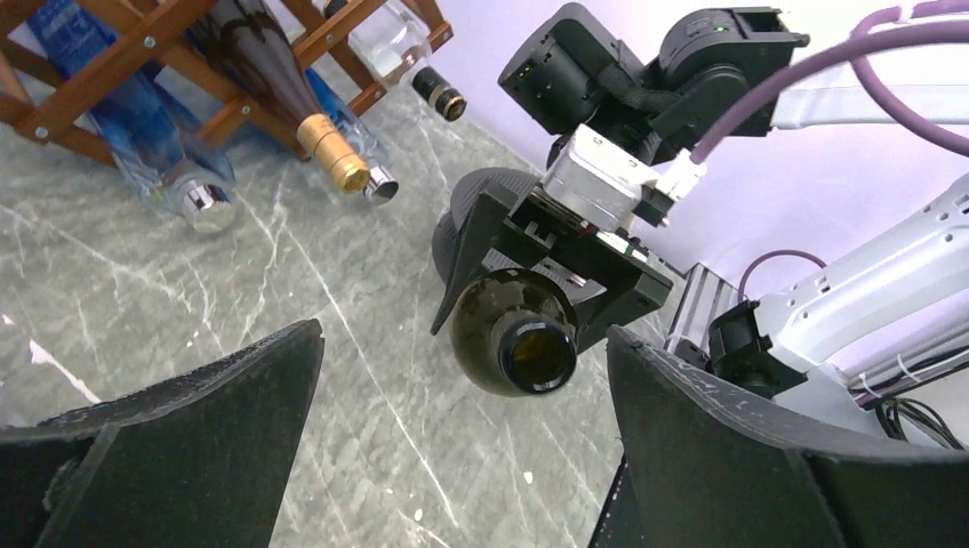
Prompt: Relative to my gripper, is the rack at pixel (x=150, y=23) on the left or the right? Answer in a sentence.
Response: With respect to the fingers, the rack at pixel (x=150, y=23) is located on the left.

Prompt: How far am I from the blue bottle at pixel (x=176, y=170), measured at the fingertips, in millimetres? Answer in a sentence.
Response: From the fingertips, the distance to the blue bottle at pixel (x=176, y=170) comes to 350 millimetres.

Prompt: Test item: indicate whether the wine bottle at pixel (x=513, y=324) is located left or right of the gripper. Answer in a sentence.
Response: To grasp the wine bottle at pixel (x=513, y=324), the jaws have to slide right.

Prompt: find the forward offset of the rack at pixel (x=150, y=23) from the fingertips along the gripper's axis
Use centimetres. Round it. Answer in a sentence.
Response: Only counting the approach direction, the rack at pixel (x=150, y=23) is forward of the fingertip plane by 29 centimetres.

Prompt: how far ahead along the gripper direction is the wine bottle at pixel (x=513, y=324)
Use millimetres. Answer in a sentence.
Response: Only counting the approach direction, the wine bottle at pixel (x=513, y=324) is forward of the fingertip plane by 17 millimetres.

